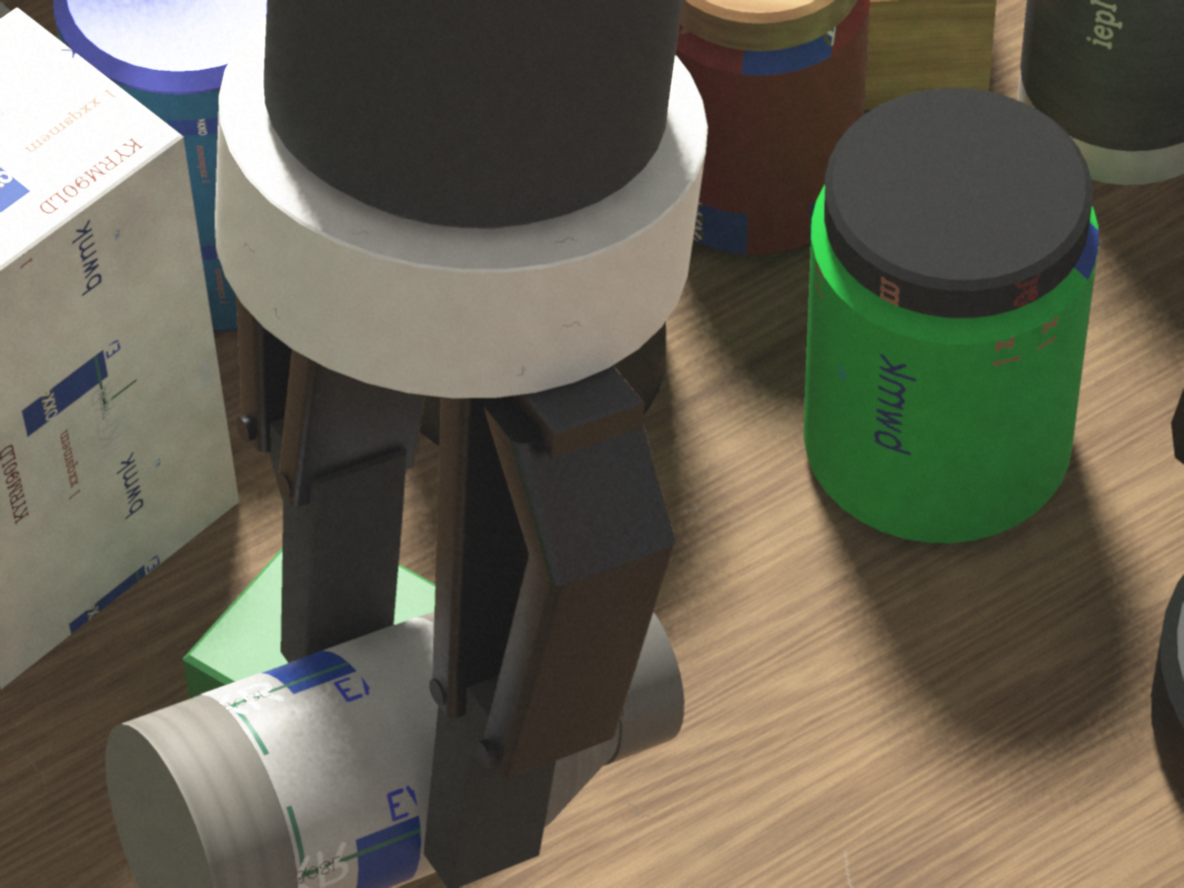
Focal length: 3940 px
> I need to know which of the spot at pixel 844,323 and the spot at pixel 996,77 is farther from the camera.
the spot at pixel 996,77
> What's the distance to the jar at 948,314 from the camera position in cm? A rough figure will do.
approx. 100 cm
> The spot at pixel 554,459 is less than 30 cm from camera, true? Yes or no?
no
> how far between the spot at pixel 722,464 and the spot at pixel 1070,344
I need it in cm. A rough figure will do.
approx. 12 cm
